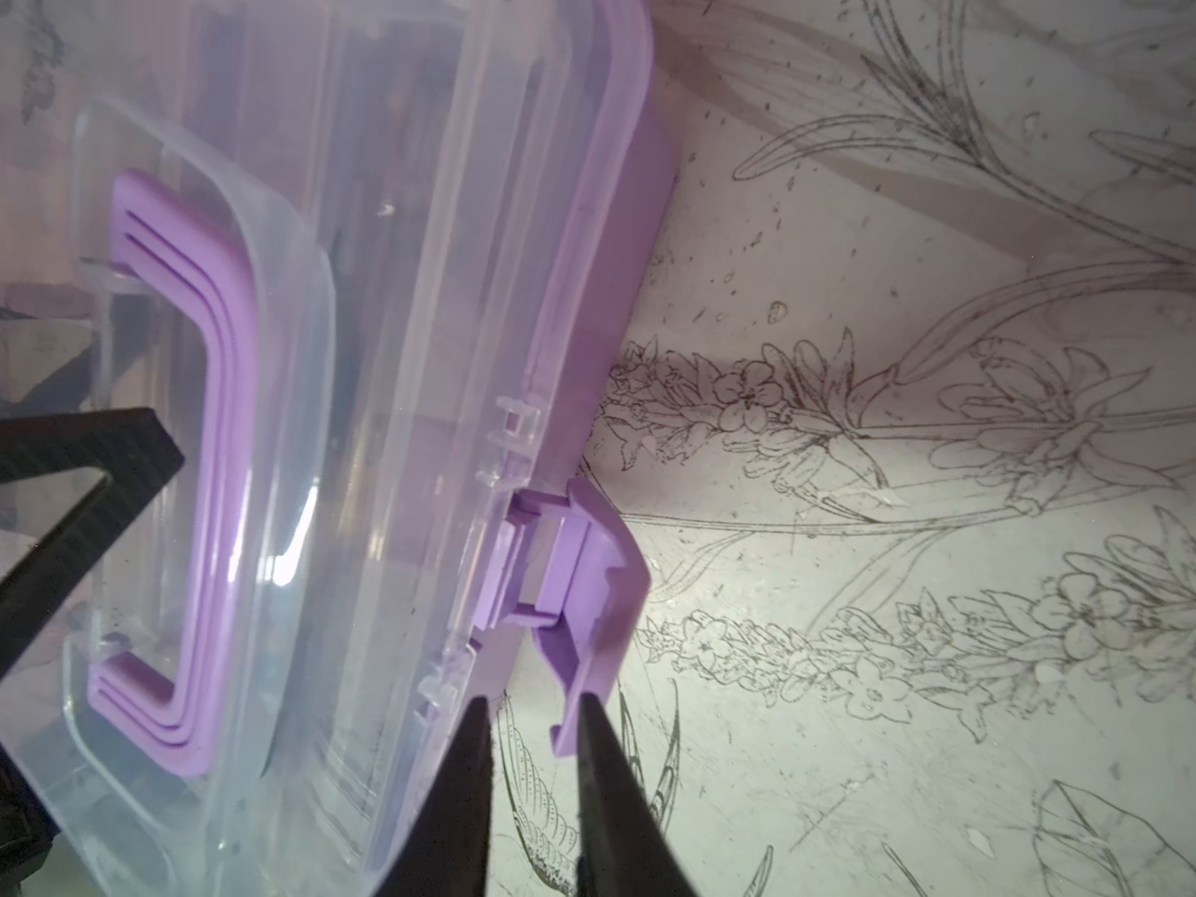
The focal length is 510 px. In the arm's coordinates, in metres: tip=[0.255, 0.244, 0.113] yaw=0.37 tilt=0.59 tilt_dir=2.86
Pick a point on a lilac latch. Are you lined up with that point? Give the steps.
Lilac latch: at (572, 575)
Going straight down, the gripper lands at: (598, 644)
Offset right in the picture ~ -0.012 m
Offset up in the picture ~ 0.011 m
Picture right, in the arm's axes = (cos(yaw), sin(yaw)) = (cos(0.37), sin(0.37)) = (0.932, 0.362)
Picture up, in the arm's axes = (-sin(yaw), cos(yaw)) = (-0.362, 0.932)
Move = offset right * picture right + offset up * picture up = -0.012 * (0.932, 0.362) + 0.011 * (-0.362, 0.932) = (-0.015, 0.006) m
New position = tip + move = (0.255, 0.244) + (-0.015, 0.006) = (0.240, 0.250) m
Length of the move = sqrt((-0.015)**2 + 0.006**2) = 0.016 m
Lined up (within 0.02 m)? 0.016 < 0.02, so yes
